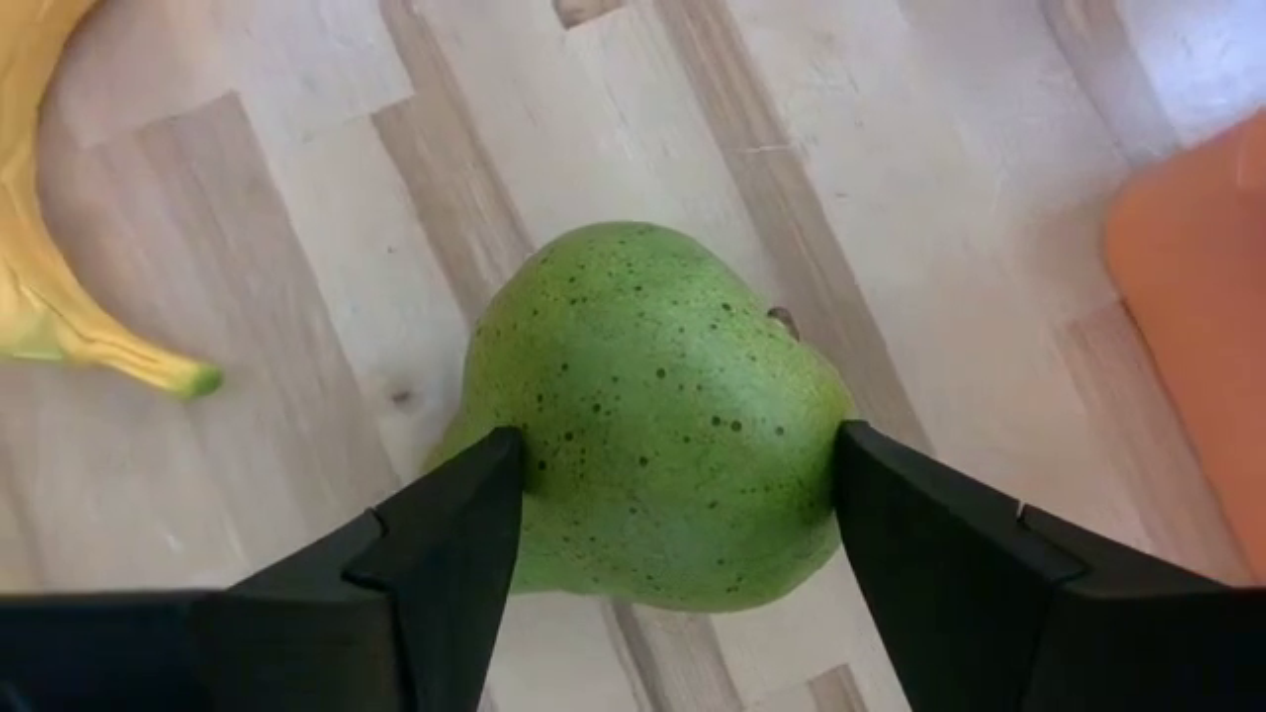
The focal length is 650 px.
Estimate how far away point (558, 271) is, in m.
0.111
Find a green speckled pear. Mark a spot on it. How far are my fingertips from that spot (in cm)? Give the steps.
Where the fingertips would meet: at (692, 463), depth ≈ 10.9 cm
Green speckled pear: at (663, 428), depth ≈ 10.0 cm
Forward = object depth - fingertip depth = 10.0 - 10.9 = -0.9 cm
Right of the fingertips ≈ -0.5 cm
Down from the fingertips ≈ -0.7 cm
Distance = √(forward² + right² + down²) = √((-0.9)² + (-0.5)² + (-0.7)²) = 1.2 cm
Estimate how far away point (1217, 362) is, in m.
0.155
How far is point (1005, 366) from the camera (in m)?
0.171
